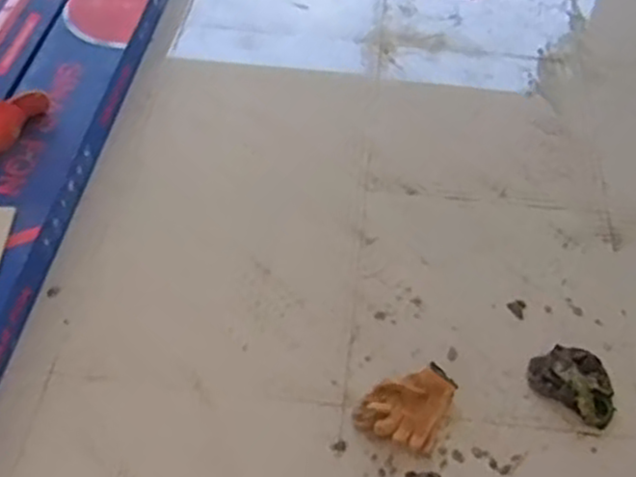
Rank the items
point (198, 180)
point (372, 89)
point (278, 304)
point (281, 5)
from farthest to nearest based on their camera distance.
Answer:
point (281, 5)
point (372, 89)
point (198, 180)
point (278, 304)

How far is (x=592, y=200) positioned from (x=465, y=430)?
72.8cm

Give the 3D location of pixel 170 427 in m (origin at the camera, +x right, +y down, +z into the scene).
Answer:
(-0.287, 0.367, 1.497)

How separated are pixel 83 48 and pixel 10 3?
0.32 meters

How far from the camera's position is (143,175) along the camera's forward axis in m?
1.91

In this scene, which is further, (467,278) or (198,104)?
(198,104)

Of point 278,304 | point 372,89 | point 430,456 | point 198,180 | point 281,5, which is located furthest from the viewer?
point 281,5

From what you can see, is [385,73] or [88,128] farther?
[385,73]

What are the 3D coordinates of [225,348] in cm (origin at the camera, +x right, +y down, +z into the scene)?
(-19.5, 23.3, 163.4)

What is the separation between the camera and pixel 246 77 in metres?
2.16

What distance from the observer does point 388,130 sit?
1.99 m

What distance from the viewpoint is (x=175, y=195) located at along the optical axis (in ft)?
6.21

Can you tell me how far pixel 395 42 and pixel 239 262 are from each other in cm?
92.6

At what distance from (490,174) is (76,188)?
39.85 inches

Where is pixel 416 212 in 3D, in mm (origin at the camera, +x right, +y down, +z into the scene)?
(239, -63, 1856)

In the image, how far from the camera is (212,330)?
165.8cm

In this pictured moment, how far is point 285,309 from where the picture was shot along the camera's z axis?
1704mm

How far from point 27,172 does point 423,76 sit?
1157 mm

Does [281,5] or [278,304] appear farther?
[281,5]

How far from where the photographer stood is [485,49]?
2285 millimetres

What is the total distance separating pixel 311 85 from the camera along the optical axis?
7.019ft

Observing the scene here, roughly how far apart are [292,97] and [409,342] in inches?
31.96

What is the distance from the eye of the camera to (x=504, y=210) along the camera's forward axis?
1862mm
